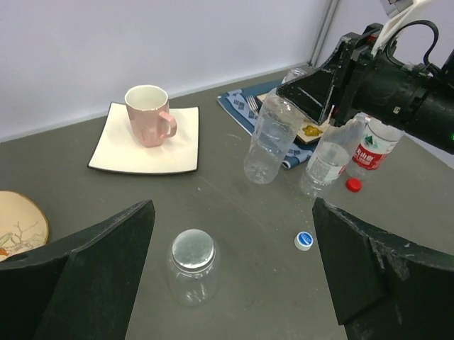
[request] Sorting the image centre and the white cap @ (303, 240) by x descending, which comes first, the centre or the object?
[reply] The object
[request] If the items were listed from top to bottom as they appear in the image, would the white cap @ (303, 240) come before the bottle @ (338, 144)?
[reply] No
